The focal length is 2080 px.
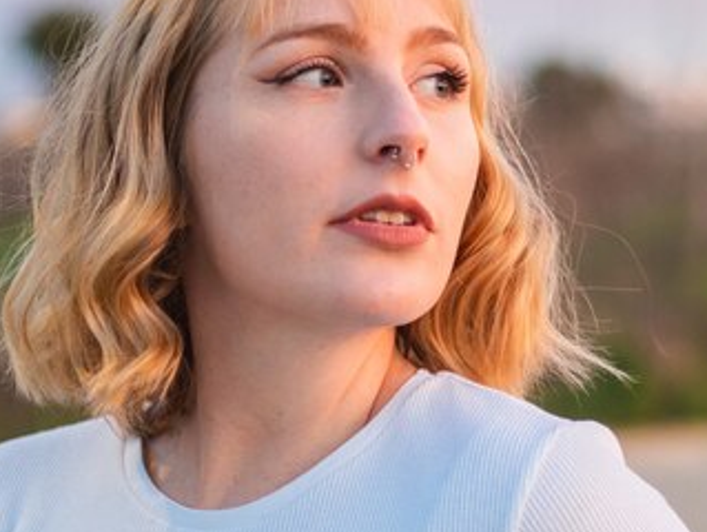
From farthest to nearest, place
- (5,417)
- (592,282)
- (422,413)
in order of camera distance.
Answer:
(592,282) → (5,417) → (422,413)

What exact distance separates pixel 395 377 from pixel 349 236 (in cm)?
16

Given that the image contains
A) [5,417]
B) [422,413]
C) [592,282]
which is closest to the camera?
[422,413]

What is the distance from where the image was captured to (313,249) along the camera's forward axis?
5.92 ft

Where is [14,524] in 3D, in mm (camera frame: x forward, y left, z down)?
(1956, 316, 241)

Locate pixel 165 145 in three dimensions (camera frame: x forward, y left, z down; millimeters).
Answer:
(1958, 176, -113)

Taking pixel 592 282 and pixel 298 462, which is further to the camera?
pixel 592 282

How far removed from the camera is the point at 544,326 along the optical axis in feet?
6.70

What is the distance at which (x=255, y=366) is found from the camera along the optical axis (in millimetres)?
1921

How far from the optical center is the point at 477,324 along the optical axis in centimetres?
203

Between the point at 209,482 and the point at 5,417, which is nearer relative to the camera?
the point at 209,482

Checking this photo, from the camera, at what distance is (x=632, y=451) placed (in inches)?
557

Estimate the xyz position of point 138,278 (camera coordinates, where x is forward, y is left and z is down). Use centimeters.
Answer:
(204, 21, 1)

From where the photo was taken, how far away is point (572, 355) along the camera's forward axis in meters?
2.09

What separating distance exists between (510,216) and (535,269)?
65 millimetres

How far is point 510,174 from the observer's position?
2011 millimetres

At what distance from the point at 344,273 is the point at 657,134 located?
18.9m

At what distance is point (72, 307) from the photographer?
2.09 metres

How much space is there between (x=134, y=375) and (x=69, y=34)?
2.87ft

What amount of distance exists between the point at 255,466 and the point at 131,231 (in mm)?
259

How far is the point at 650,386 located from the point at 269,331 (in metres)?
14.1

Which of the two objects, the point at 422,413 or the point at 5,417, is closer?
the point at 422,413

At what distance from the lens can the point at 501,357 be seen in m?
2.03
